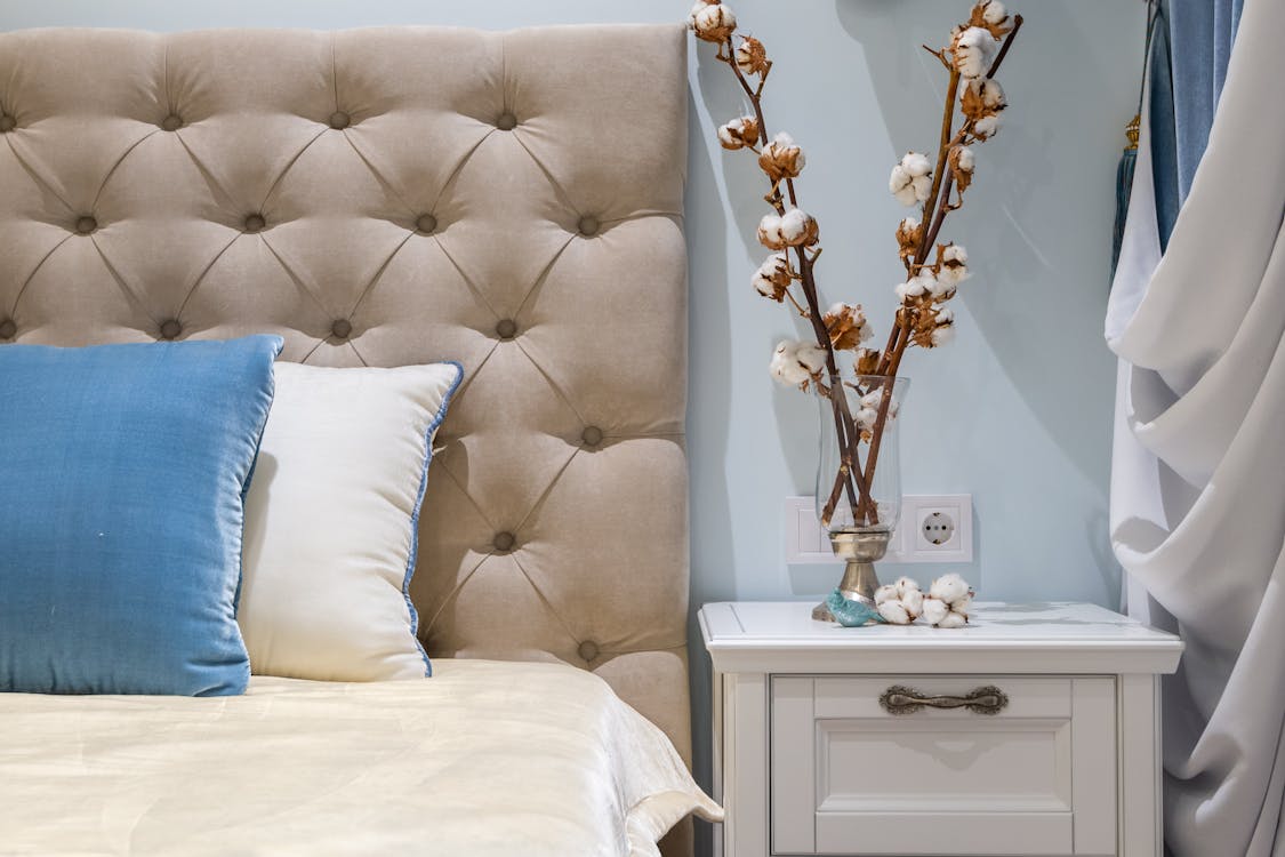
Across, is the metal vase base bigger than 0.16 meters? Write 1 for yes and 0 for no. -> 0
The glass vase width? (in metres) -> 0.10 meters.
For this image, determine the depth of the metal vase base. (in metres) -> 1.88 meters.
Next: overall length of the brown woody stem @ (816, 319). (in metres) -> 0.58 meters.
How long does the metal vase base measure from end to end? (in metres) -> 0.12 meters.
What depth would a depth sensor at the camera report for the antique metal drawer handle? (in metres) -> 1.74 meters.
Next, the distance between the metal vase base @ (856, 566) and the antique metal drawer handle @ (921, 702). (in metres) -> 0.20 meters.
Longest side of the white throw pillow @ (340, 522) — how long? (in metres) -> 0.35 meters.
